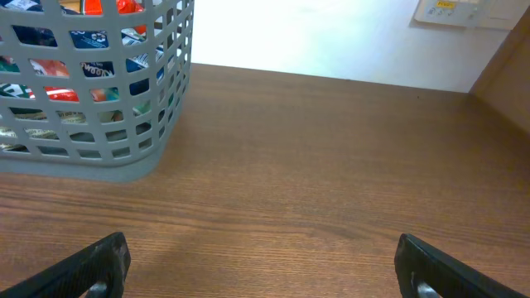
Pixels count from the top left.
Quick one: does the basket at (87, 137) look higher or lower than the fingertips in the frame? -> The basket at (87, 137) is higher in the frame.
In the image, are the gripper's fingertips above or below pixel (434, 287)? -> The gripper's fingertips appear above pixel (434, 287) in the image.
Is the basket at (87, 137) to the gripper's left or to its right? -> Left, no doubt.
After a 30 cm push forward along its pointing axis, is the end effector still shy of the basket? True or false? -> false
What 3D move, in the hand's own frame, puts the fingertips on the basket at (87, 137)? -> Move 16.8 cm to the left, 2.6 cm down and 16.2 cm forward.
